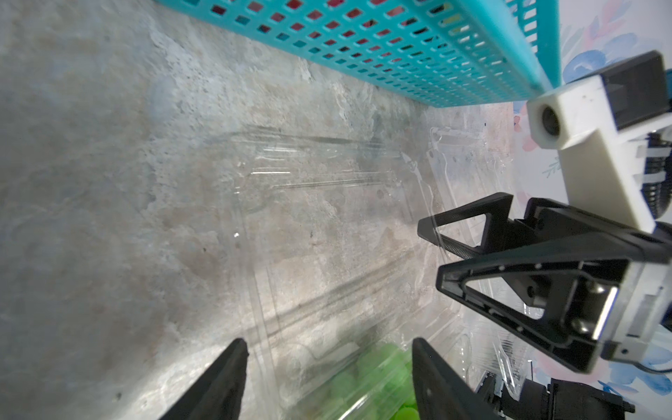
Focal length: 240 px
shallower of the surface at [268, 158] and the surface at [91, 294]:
the surface at [91, 294]
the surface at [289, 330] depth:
14.5 cm
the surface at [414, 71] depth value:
15.9 cm
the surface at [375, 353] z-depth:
19.9 cm
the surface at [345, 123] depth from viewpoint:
17.9 cm
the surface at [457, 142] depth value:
31.5 cm
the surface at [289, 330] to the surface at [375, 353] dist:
9.3 cm
